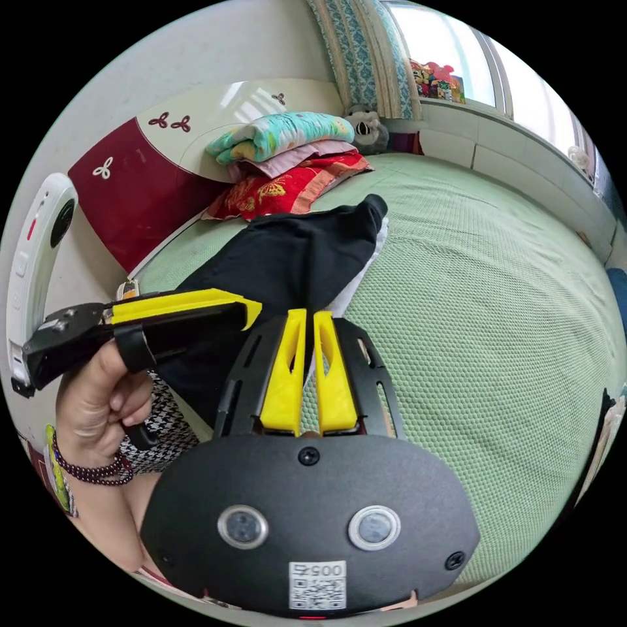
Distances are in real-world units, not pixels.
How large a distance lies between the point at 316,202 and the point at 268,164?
0.675 ft

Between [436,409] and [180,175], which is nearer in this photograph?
[436,409]

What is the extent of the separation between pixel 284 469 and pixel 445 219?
54.5 cm

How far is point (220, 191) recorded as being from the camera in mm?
604

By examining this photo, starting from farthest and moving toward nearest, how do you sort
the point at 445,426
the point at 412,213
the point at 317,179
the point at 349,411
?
the point at 317,179 → the point at 412,213 → the point at 445,426 → the point at 349,411

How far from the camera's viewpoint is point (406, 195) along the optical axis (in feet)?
1.521

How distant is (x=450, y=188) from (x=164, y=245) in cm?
116.7

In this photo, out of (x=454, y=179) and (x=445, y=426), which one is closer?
(x=445, y=426)

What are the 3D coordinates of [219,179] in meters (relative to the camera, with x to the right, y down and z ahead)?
(-0.397, -0.570, 0.567)

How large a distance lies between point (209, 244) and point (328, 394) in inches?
23.74

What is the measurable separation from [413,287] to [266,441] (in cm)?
28.2

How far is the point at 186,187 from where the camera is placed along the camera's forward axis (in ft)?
1.648

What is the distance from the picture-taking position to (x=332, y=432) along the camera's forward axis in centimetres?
6.0

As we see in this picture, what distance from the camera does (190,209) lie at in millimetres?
566

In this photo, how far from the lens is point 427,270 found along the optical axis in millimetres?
272

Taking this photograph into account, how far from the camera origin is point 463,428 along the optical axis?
14.6 cm

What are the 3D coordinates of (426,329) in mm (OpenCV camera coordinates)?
(150, 16, 219)

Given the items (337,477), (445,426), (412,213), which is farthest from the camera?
(412,213)

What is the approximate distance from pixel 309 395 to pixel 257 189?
0.615 meters

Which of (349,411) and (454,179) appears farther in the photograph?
(454,179)

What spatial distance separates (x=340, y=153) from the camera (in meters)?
0.584

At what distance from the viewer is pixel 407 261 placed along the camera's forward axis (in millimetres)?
289

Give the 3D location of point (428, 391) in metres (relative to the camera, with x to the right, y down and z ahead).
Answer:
(0.133, 0.086, 0.180)
